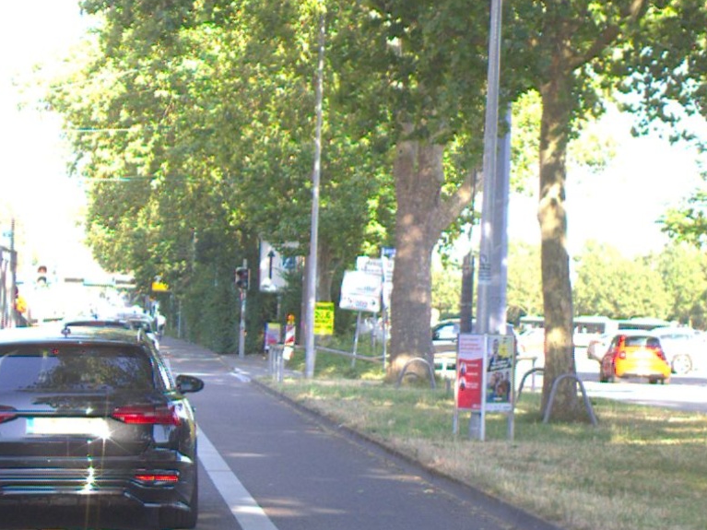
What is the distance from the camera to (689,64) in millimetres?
46255

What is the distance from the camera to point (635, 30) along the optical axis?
141 feet

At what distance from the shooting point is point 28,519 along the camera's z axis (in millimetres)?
22548

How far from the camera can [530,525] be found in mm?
22876

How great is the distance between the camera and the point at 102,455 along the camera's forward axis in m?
20.9

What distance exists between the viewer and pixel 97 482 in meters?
20.8

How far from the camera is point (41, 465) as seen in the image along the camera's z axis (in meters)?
20.8

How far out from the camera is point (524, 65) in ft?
158

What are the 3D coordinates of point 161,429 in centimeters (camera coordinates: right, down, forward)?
(-126, 108, 2085)

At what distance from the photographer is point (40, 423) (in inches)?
804
